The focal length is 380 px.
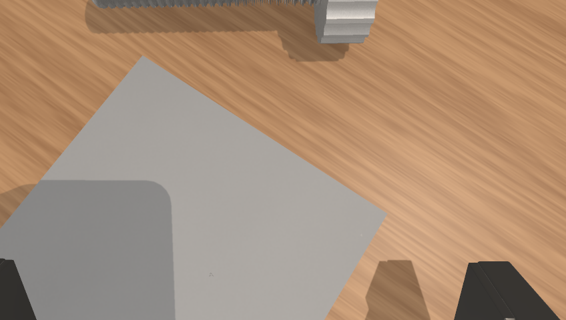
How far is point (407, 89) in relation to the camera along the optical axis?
0.427ft

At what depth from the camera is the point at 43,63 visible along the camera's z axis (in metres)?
0.129

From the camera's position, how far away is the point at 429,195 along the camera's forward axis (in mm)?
123

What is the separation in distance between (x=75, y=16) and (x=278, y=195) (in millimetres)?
96

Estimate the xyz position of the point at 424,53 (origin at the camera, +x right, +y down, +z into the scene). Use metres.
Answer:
(0.049, -0.038, 0.133)

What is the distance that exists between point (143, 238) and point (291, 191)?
4.5 centimetres

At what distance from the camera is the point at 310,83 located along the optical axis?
13.0cm

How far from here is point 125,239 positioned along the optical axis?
11.0 centimetres

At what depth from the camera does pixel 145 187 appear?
4.46 inches

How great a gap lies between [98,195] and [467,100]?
0.403 feet

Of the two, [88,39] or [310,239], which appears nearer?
[310,239]

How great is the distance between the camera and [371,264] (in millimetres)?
118

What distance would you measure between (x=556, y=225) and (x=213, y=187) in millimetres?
109

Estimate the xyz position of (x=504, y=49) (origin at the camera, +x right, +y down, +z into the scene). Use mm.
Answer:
(78, -39, 134)

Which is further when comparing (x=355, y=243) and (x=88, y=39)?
(x=88, y=39)

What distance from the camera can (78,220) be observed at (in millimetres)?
111
